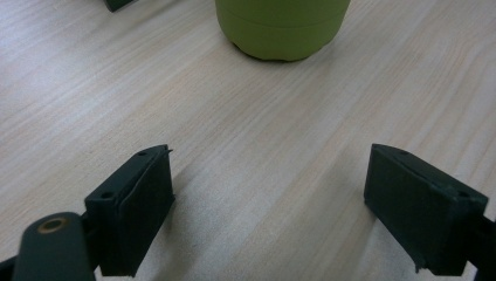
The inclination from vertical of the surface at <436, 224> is 5°.
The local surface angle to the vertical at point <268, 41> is 1°.
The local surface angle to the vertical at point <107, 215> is 46°.
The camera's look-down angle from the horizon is 61°.
